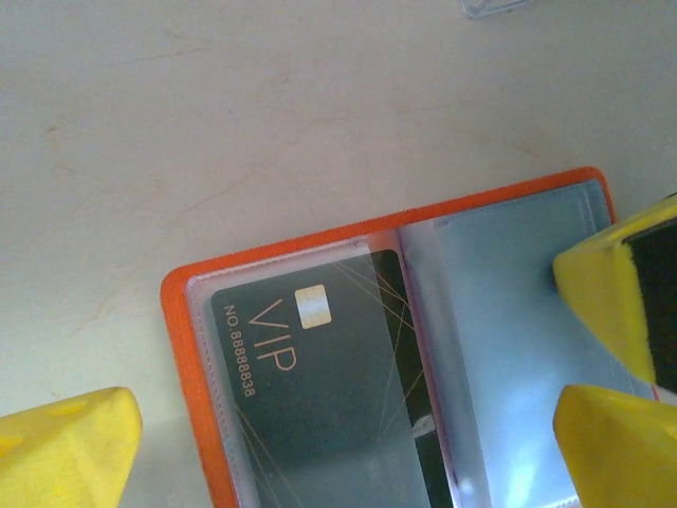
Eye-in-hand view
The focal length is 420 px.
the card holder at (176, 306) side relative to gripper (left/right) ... left
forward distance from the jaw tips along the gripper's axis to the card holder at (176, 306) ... 3.3 cm
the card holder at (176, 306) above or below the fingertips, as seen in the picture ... above
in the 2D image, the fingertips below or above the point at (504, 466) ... above
